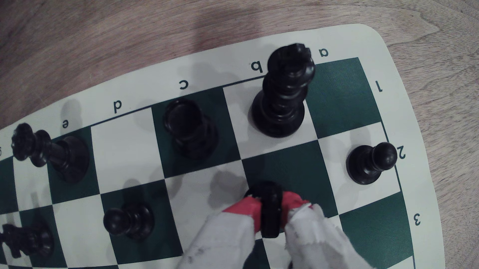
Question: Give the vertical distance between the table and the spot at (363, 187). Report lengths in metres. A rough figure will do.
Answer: approximately 0.00 metres

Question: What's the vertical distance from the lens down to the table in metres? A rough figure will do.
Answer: approximately 0.14 metres

